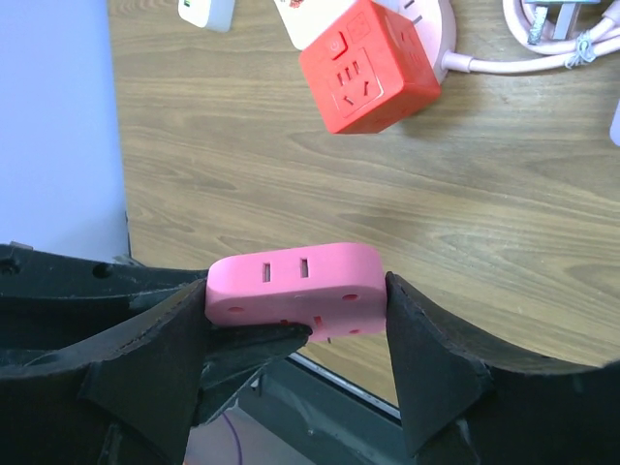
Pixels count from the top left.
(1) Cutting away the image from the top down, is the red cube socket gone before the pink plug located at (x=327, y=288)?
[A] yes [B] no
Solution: [A] yes
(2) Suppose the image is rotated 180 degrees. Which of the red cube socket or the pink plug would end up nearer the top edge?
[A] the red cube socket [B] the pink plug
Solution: [B] the pink plug
